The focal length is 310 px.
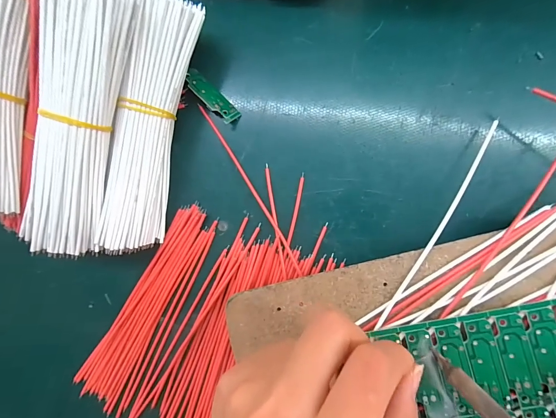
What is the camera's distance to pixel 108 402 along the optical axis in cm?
21.4

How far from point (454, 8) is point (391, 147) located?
0.092 meters

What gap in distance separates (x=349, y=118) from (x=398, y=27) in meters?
0.063

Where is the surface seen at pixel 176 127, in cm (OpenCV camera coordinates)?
(-6.8, -5.5, 20.8)

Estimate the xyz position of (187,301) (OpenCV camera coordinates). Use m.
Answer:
(-0.061, 0.062, 0.210)

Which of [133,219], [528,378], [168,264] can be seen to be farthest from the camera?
[168,264]

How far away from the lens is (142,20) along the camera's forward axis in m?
0.166

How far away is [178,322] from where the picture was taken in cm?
21.1

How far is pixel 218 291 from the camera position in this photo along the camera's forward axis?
20.5 centimetres

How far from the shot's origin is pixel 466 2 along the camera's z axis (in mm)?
188

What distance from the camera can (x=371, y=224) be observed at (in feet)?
0.640

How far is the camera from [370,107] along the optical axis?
0.194 meters

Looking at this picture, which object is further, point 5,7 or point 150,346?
point 150,346

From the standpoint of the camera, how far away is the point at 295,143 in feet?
0.665

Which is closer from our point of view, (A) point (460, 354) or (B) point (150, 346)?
(A) point (460, 354)

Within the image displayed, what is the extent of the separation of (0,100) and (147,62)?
8.4cm

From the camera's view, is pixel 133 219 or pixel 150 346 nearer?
pixel 133 219

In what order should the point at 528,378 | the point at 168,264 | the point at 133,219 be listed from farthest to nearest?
the point at 168,264
the point at 133,219
the point at 528,378

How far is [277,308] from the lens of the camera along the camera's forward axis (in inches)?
6.93

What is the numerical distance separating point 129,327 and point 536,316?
0.235 metres

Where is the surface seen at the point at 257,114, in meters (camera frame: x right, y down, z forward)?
(-0.014, -0.063, 0.206)

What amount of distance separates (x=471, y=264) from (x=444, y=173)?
0.058m

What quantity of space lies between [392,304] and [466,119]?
0.391 feet
